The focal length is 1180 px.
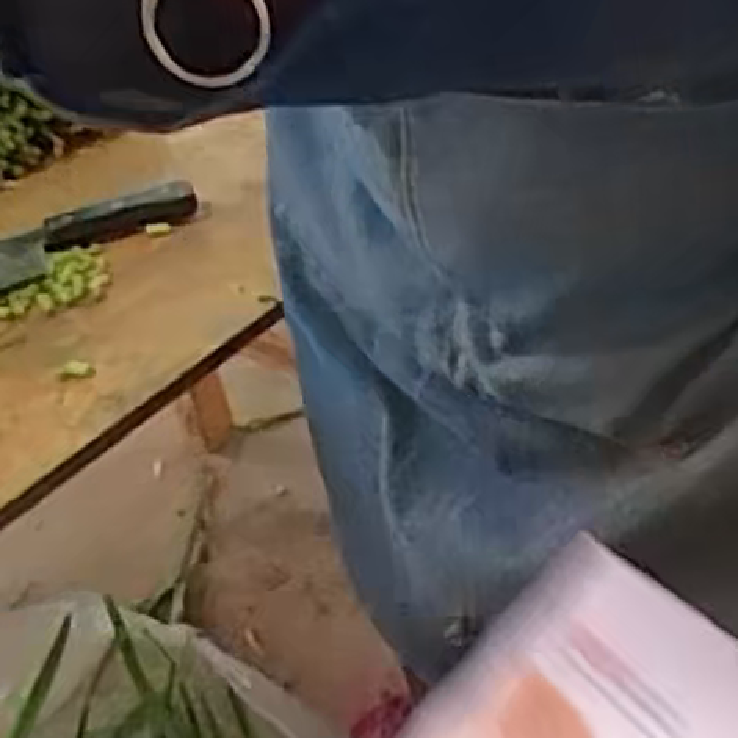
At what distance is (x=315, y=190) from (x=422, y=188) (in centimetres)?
13.2

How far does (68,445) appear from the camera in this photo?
2.082ft

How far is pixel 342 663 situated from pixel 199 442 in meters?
0.383

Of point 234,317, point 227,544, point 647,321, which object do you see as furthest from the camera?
point 227,544

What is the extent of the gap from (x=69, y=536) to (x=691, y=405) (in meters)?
0.970

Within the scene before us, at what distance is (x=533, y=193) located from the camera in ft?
1.261

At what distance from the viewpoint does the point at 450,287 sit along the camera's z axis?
0.452 m

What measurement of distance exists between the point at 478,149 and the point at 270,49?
173 mm

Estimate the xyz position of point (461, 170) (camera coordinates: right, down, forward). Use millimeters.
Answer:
(31, -66, 388)

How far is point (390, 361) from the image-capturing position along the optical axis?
1.727 feet

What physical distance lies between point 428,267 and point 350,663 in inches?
30.34

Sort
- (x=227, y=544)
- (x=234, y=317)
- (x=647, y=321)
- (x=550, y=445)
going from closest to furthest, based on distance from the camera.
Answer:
(x=647, y=321)
(x=550, y=445)
(x=234, y=317)
(x=227, y=544)

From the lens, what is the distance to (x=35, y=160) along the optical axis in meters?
0.914

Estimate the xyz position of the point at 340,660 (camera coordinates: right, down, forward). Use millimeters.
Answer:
(-26, 280, 1160)

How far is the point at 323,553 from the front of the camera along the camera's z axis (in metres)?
1.247

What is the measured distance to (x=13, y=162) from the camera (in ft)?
2.962

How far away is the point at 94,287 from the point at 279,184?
231mm

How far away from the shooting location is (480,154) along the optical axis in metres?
0.378

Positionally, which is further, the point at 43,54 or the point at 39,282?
the point at 39,282

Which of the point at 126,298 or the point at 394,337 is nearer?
the point at 394,337

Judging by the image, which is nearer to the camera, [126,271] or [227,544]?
[126,271]

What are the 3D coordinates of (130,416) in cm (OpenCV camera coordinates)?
(-12.9, 2.5, 66.0)

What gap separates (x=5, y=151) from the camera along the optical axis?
35.40 inches
